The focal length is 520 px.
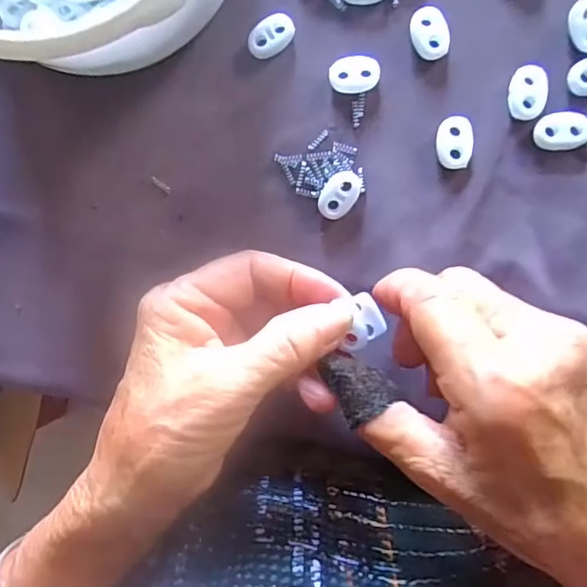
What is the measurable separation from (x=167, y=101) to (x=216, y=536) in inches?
7.80

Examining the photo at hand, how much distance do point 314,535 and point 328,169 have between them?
16.3 cm

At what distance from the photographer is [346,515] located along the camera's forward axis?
24.4 centimetres

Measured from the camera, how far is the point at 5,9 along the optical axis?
0.767 feet

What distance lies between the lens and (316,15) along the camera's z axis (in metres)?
0.24

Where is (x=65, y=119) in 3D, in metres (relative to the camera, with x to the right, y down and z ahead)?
(-0.114, -0.087, 0.256)

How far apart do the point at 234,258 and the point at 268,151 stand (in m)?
0.07

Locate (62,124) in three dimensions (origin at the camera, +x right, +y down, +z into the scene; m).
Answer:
(-0.115, -0.084, 0.256)

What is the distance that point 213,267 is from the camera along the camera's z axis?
21.0 cm

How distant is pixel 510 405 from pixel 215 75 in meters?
0.19

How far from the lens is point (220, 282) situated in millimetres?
210

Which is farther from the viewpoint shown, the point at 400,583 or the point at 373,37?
the point at 373,37

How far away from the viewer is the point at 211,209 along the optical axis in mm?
252

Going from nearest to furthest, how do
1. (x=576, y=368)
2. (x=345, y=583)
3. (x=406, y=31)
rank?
(x=576, y=368), (x=345, y=583), (x=406, y=31)

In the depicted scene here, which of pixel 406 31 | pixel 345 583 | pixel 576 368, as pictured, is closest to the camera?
pixel 576 368

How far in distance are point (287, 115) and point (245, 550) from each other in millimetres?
193

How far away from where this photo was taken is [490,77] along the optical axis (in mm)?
236

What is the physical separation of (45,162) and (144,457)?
0.538 ft

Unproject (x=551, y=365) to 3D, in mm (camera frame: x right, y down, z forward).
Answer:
(79, 22, 164)

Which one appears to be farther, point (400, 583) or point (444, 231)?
point (444, 231)

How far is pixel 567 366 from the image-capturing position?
0.16 metres

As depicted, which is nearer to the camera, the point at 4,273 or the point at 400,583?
the point at 400,583

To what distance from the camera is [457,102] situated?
0.783 ft
